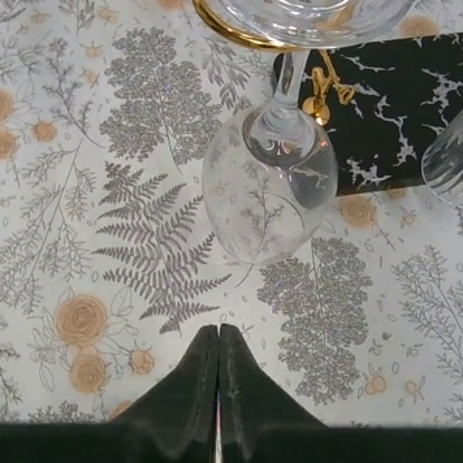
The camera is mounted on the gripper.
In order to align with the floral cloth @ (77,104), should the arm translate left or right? left
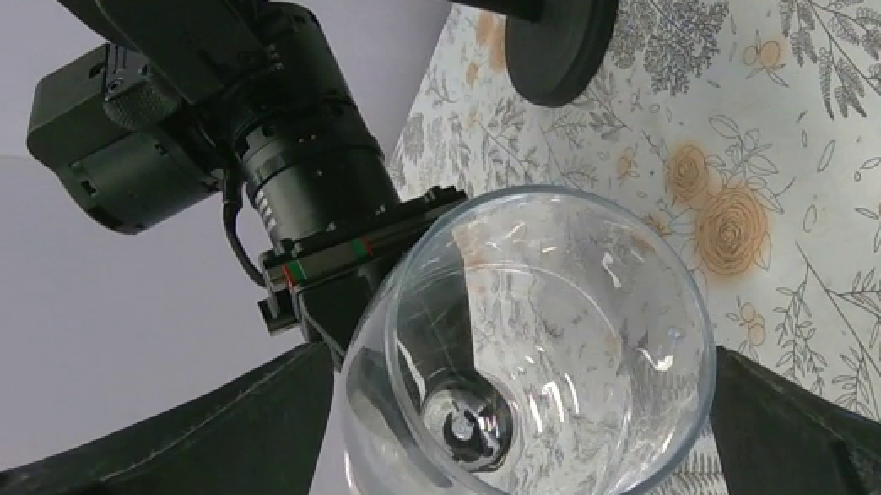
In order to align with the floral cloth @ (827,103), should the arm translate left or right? right
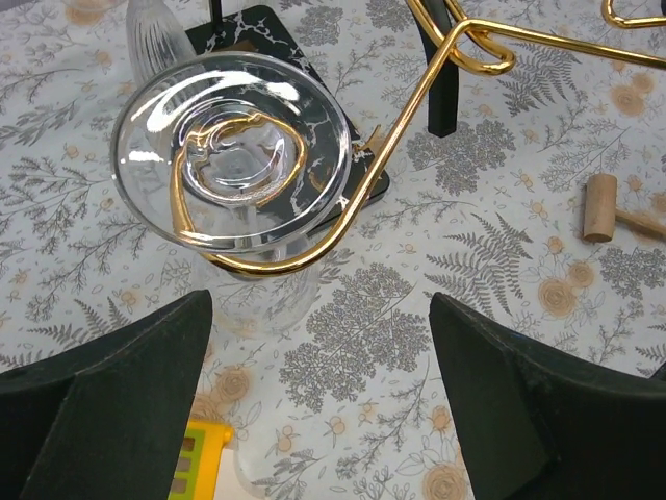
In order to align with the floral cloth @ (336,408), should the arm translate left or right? right
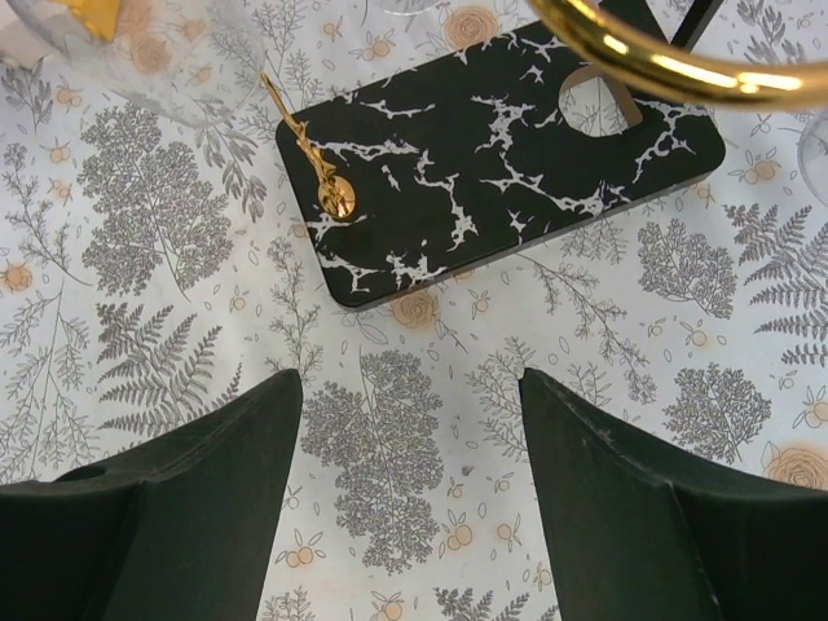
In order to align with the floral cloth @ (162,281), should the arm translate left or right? left
